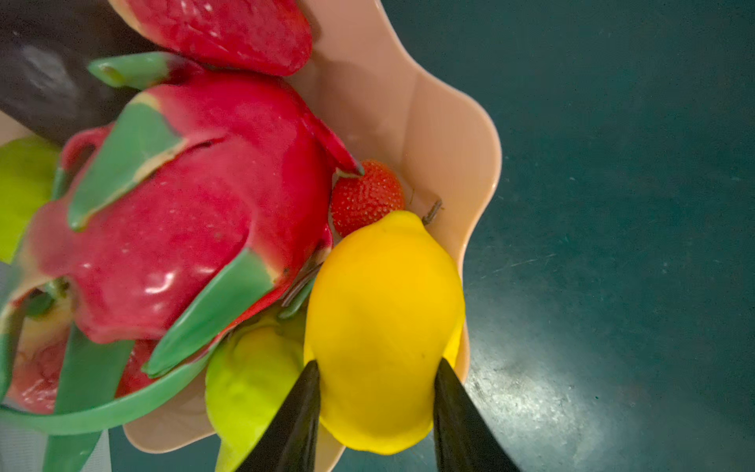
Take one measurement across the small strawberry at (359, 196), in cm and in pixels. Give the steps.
Actual size ≈ 3.4 cm
Opposite edges: (330, 210), (398, 179)
Size in pixels = √((398 − 330)² + (210 − 179)²) = 75 px
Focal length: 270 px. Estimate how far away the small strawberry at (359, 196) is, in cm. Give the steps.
Distance = focal length × actual size ÷ size in pixels = 270 × 3.4 ÷ 75 = 12.2 cm
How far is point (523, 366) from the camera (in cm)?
18.1
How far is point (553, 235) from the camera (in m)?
0.16
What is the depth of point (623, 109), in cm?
14.6
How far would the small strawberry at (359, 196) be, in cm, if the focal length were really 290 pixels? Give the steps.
Distance = focal length × actual size ÷ size in pixels = 290 × 3.4 ÷ 75 = 13.1 cm
